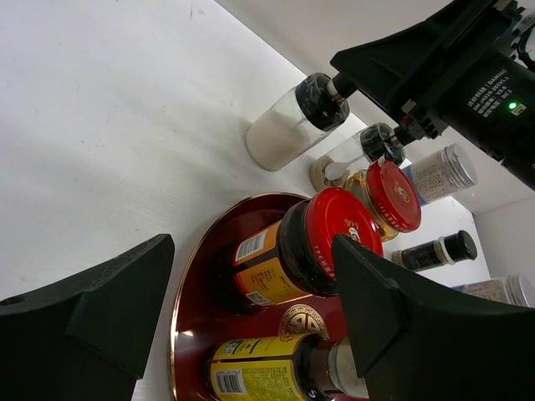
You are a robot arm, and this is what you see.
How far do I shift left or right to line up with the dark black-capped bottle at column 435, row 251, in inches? Should be 9.6 inches right.
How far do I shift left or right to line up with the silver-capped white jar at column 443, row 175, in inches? Should be 9.0 inches right.
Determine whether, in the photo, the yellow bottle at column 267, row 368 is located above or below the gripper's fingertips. The yellow bottle at column 267, row 368 appears below the gripper's fingertips in the photo.
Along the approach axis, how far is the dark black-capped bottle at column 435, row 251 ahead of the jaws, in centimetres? The dark black-capped bottle at column 435, row 251 is 15.2 centimetres ahead.
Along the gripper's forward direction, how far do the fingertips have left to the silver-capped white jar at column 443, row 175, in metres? About 0.200 metres along the axis.
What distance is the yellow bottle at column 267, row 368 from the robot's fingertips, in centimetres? That's about 9.5 centimetres.
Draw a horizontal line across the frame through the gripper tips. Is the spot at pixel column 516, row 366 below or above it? In the frame, the spot at pixel column 516, row 366 is below the gripper tips.
